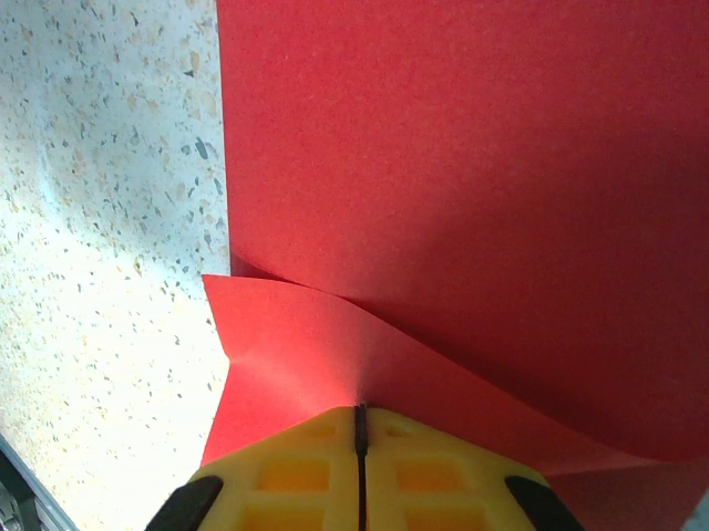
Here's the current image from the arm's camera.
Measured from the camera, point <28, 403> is 0.25 meters away.
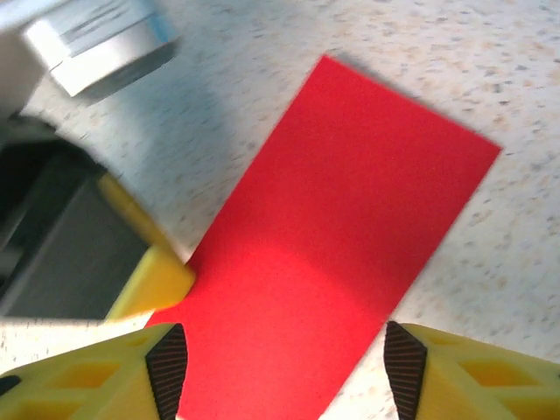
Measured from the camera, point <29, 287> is 0.12 meters away.
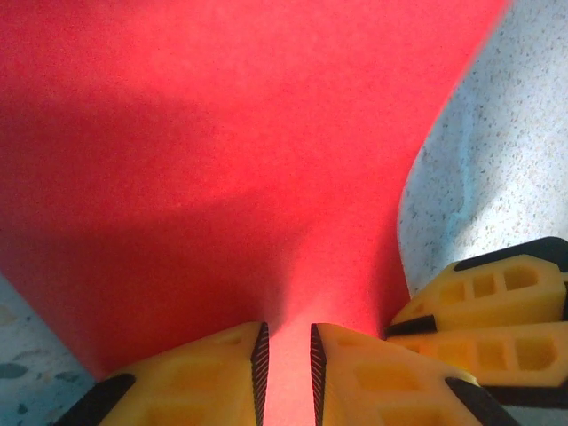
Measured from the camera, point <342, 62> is 0.09 meters away.
